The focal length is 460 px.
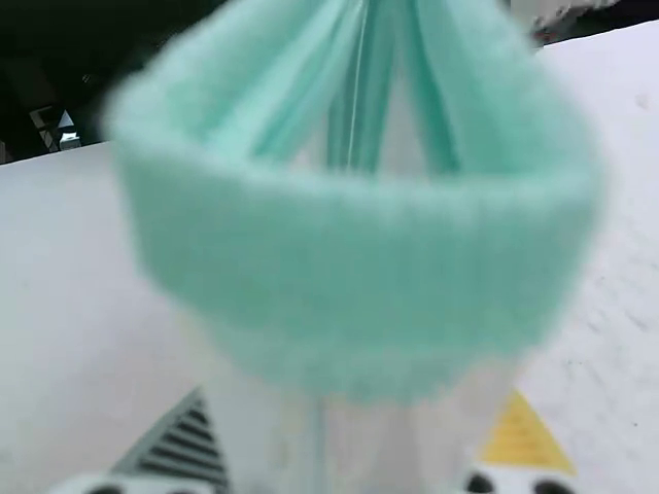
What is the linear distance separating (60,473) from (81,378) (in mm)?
52

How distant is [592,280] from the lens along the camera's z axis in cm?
29.0

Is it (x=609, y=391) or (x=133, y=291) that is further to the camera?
(x=133, y=291)

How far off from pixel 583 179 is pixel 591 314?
0.270ft

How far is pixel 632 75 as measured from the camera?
0.487 meters

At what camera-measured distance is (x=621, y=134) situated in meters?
0.409

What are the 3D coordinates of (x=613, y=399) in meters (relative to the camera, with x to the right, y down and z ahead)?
(0.144, 0.077, 0.237)

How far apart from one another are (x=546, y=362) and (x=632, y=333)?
0.194ft

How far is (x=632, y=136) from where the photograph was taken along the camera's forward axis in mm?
407

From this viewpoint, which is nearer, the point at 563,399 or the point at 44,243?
the point at 563,399

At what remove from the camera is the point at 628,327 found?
268 millimetres

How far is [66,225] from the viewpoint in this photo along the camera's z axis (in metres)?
0.349

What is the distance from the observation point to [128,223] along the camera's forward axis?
0.951 feet

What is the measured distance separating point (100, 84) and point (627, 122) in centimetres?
56.3

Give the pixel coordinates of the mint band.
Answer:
(349, 268)

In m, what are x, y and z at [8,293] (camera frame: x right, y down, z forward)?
(-0.210, 0.029, 0.304)

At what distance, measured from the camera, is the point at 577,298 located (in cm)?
27.8

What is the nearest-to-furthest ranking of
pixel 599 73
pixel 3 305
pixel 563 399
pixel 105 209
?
pixel 563 399 → pixel 3 305 → pixel 105 209 → pixel 599 73
